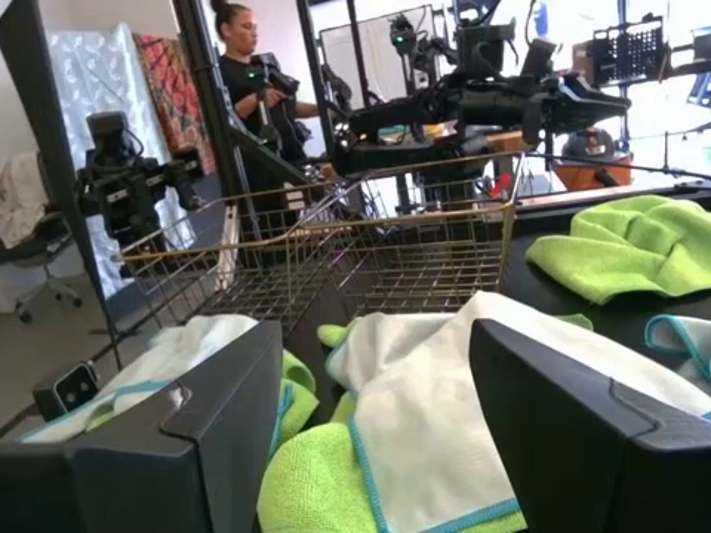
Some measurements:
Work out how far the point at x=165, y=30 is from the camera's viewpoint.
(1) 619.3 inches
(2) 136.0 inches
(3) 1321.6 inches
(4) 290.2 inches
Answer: 2
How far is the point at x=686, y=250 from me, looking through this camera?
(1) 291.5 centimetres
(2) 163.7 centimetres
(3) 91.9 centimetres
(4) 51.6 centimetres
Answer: 4
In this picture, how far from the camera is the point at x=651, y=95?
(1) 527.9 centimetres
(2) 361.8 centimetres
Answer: 2
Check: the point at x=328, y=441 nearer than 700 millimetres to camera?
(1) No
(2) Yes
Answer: 2
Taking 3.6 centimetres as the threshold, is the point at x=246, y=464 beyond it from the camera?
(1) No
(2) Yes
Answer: 2
